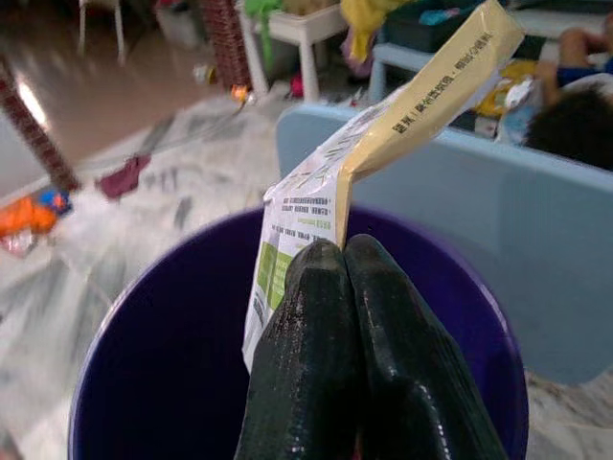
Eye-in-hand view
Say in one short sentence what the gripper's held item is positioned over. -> The paper wrapper is held over a round, dark purple container.
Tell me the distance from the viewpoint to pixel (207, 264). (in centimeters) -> around 33.1 cm
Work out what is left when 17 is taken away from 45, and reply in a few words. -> 28 is left
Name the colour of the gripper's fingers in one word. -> Black
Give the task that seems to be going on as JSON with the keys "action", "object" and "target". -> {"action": "drop", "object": "paper wrapper", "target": "round bin"}
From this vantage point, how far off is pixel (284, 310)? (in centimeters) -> around 6.8 cm
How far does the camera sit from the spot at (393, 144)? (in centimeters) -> around 10.4 cm
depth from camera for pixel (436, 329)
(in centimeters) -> around 6.2 cm
